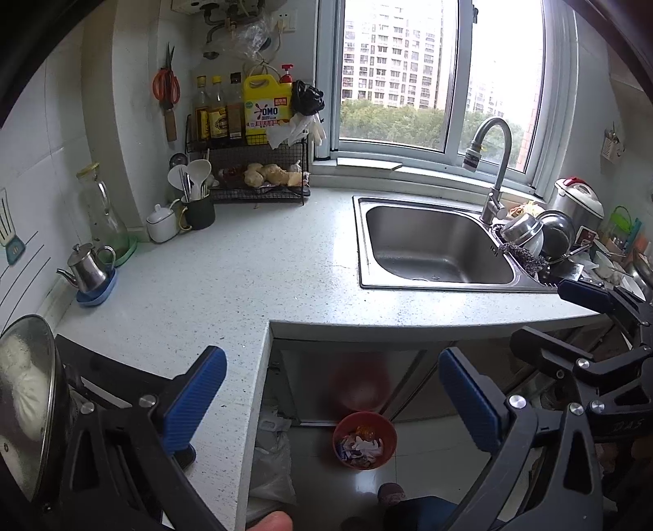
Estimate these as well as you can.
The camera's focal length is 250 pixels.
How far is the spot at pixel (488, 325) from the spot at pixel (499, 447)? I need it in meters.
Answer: Around 0.427 meters.
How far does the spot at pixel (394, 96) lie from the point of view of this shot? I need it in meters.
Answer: Around 0.711 meters.
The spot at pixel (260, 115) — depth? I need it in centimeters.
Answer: Around 58.2 centimeters.
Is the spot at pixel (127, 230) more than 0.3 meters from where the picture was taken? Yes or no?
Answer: Yes.
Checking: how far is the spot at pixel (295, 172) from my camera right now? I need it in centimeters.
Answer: Around 67.5 centimeters.
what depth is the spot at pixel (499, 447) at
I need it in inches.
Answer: Around 2.0 inches.
